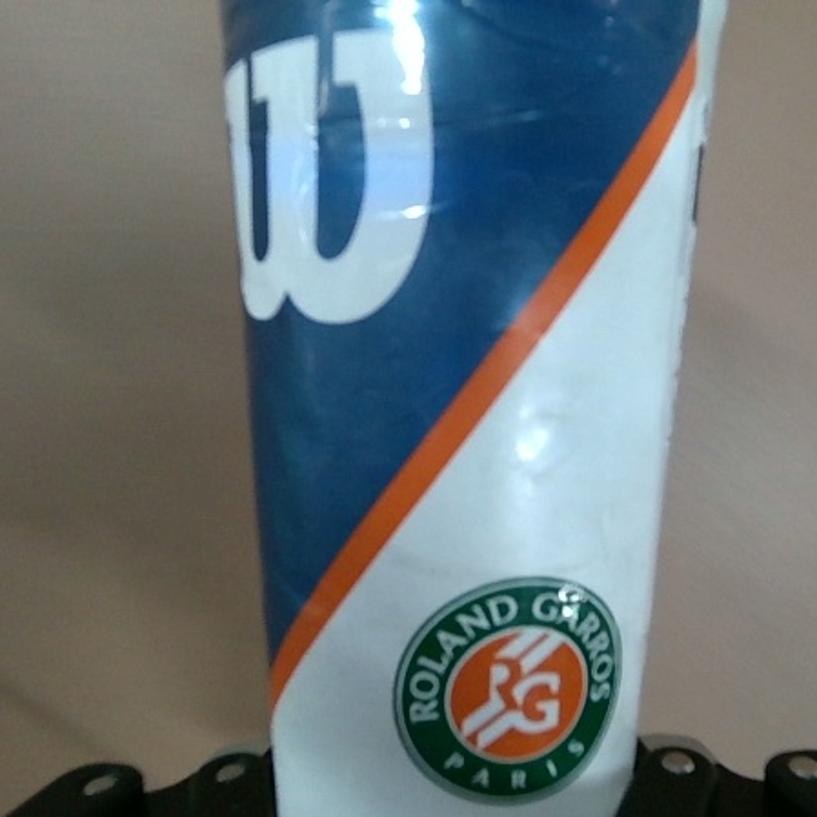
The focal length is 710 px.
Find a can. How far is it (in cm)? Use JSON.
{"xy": [472, 455], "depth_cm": 8.2}
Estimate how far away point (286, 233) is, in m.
0.080
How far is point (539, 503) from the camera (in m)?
0.084
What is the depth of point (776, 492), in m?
0.237
